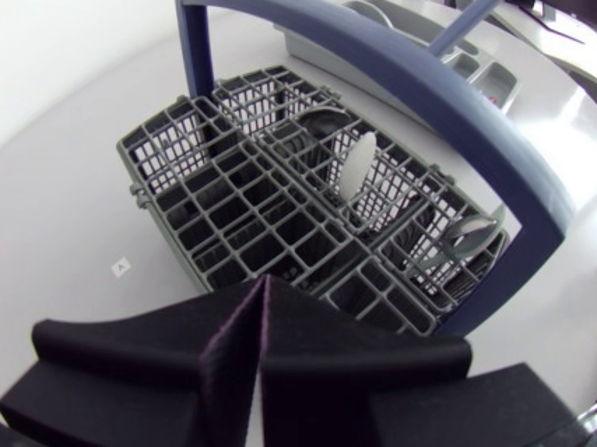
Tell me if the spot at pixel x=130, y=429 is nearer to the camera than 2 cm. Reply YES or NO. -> NO.
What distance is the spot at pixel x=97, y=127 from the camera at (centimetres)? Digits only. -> 37
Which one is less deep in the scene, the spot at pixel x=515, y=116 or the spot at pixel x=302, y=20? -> spot at pixel x=302, y=20
